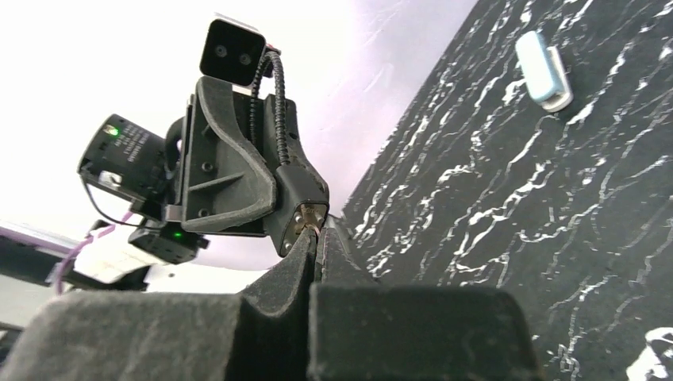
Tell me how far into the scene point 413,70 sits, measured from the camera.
74.4 cm.
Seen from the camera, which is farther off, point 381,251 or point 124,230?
The more distant is point 381,251.
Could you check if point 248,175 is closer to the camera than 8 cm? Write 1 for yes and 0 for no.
0
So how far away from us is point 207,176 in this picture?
About 21.3 cm.
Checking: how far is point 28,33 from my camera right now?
Its depth is about 58.1 cm.
